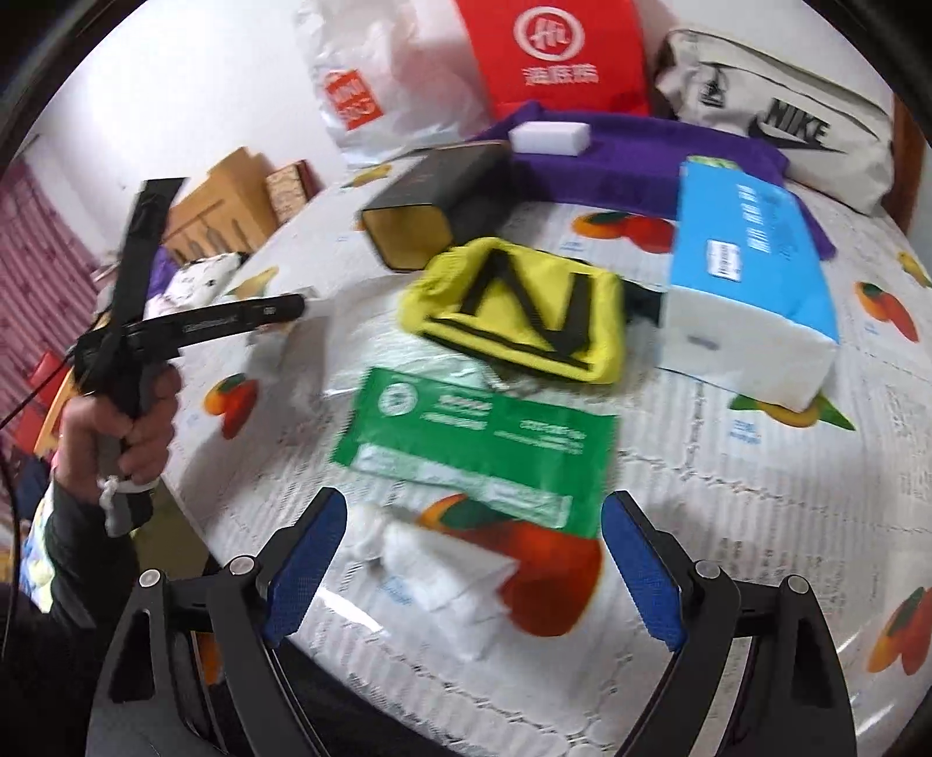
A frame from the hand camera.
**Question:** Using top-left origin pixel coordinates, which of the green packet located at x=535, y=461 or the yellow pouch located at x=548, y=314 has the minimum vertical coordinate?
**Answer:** the yellow pouch

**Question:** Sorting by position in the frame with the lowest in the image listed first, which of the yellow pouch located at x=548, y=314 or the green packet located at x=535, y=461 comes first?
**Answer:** the green packet

